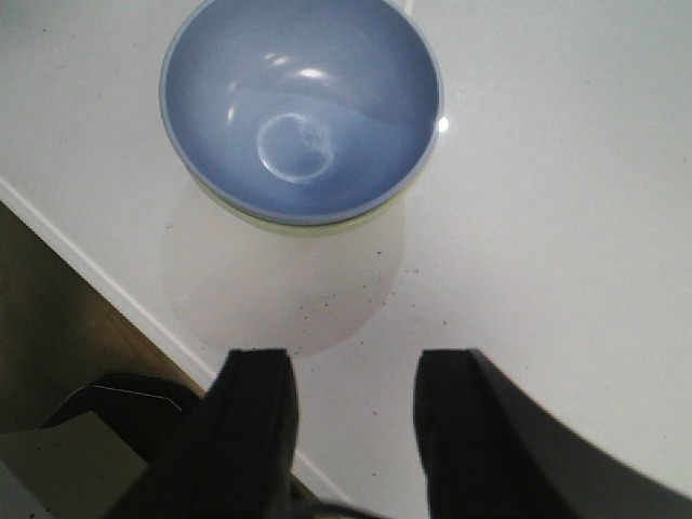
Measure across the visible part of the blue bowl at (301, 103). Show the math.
Physical span ≈ 13.2 cm
Edge pixels: (162, 112), (438, 112)
Apparent span = 438 - 162 = 276 px
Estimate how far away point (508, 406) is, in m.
0.088
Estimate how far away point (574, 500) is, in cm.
6.7
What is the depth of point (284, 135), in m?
0.318
